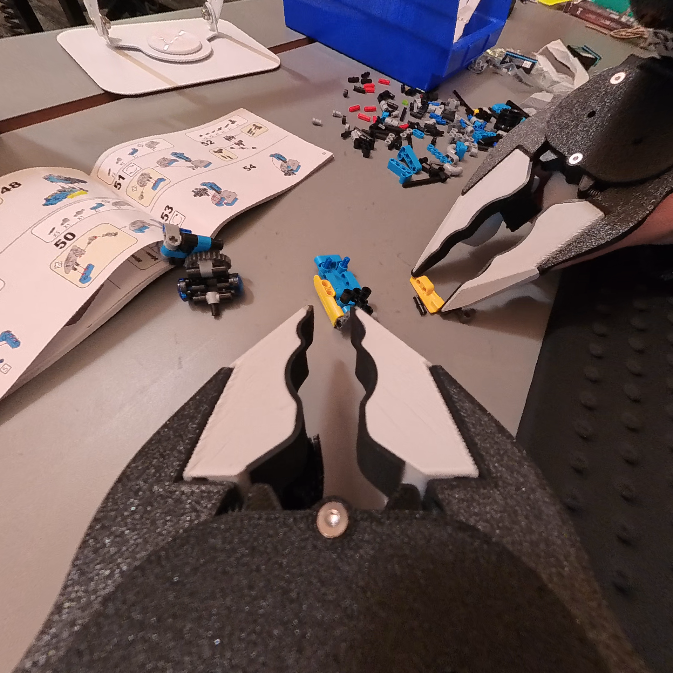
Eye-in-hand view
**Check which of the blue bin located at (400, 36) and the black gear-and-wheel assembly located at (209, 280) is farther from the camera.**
It would be the blue bin.

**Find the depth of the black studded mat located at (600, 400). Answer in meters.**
Around 0.178 meters.

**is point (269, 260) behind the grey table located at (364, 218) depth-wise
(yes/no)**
no

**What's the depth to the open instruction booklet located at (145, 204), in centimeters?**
Close to 22.6 centimeters.

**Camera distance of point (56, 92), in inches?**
The camera is 11.4 inches from point (56, 92).

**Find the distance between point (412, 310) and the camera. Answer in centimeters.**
22.0 centimeters or so.

